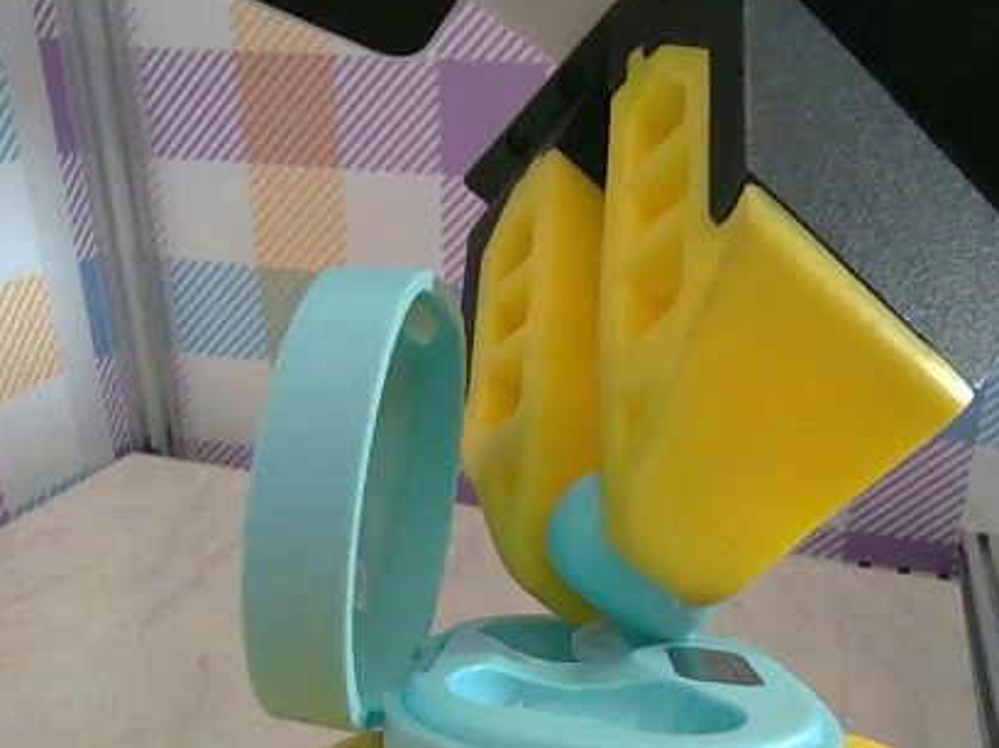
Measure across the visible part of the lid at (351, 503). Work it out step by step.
True span ≈ 3.5 cm
Edges: (328, 725), (376, 271)
Apparent span = √((376 - 328)² + (725 - 271)²) = 457 px
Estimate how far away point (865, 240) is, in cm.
9.8
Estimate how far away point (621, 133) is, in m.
0.117
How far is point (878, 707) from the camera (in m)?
0.559
